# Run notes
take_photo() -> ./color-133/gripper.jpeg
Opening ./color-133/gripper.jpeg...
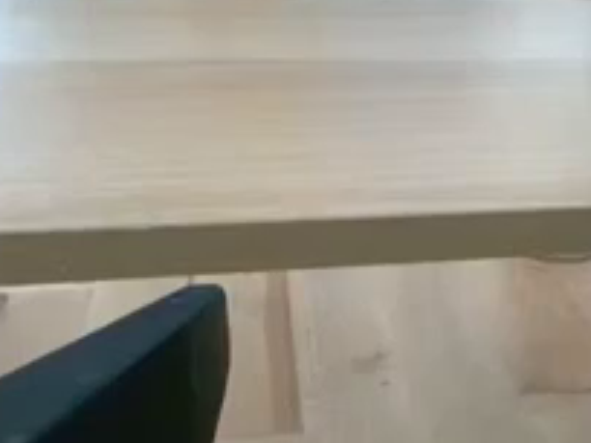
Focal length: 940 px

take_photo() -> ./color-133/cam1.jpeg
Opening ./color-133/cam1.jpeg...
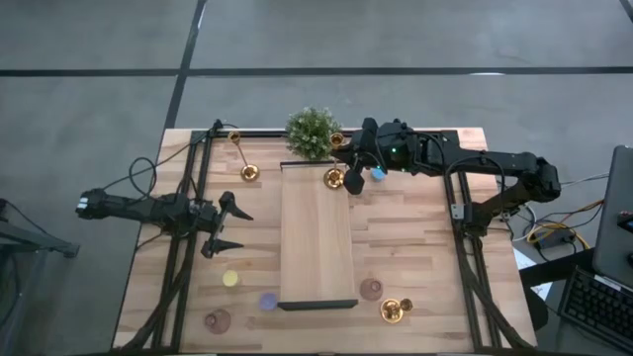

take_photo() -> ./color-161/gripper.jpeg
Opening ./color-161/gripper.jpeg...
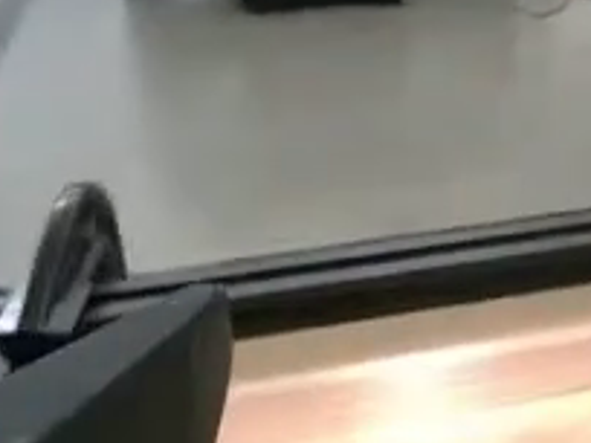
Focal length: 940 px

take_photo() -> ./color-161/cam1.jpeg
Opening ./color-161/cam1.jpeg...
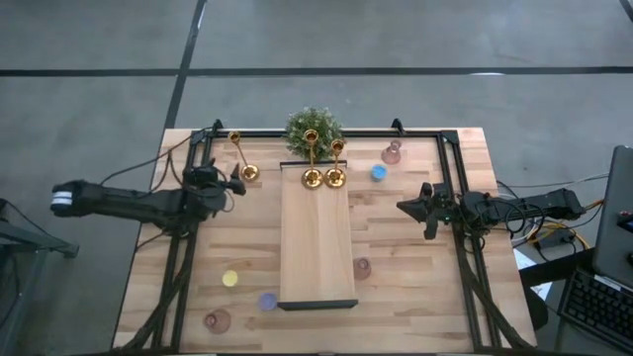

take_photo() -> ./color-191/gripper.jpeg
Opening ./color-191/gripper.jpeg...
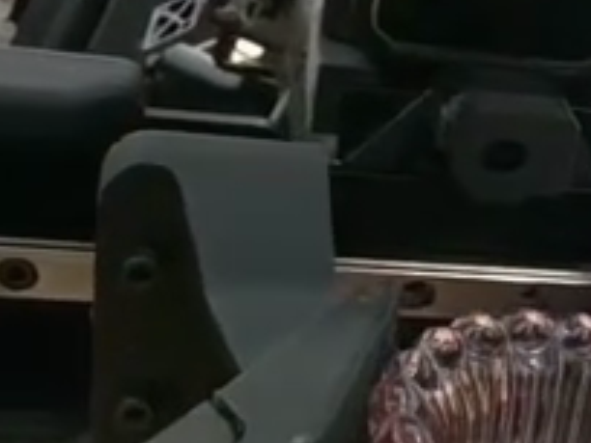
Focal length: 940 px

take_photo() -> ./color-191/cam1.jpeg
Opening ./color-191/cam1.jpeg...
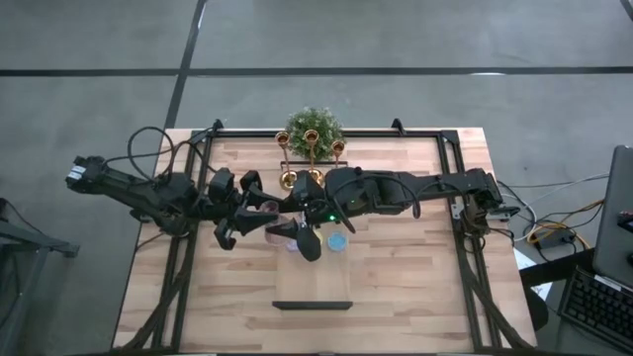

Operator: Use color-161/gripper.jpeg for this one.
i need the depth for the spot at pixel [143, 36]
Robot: approximately 2355 mm
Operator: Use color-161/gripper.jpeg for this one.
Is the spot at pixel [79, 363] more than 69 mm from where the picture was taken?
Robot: yes
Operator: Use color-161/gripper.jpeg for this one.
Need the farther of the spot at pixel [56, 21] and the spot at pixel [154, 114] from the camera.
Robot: the spot at pixel [56, 21]
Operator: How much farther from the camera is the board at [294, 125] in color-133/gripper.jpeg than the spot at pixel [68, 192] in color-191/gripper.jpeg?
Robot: 74 mm
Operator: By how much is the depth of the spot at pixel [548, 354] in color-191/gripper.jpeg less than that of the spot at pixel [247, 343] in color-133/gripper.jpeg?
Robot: 321 mm
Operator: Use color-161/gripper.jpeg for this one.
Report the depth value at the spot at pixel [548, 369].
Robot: approximately 351 mm
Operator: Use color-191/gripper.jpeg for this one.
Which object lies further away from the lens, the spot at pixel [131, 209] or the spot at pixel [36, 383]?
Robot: the spot at pixel [36, 383]
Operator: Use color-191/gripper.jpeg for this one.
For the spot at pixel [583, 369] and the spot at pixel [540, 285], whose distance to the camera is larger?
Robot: the spot at pixel [540, 285]
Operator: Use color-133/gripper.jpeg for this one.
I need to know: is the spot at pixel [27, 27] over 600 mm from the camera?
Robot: no
